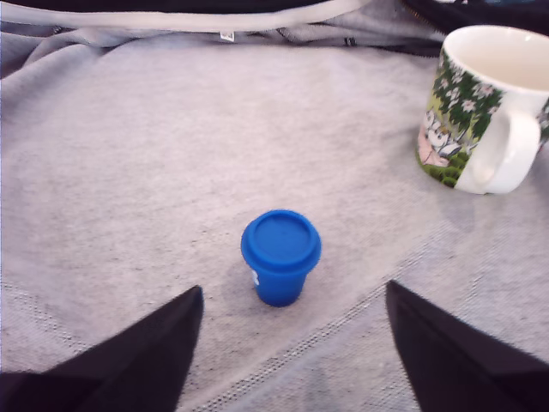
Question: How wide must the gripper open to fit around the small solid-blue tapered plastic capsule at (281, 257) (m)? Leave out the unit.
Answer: 0.032

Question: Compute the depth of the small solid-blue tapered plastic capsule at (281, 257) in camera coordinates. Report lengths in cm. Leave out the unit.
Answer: 16.5

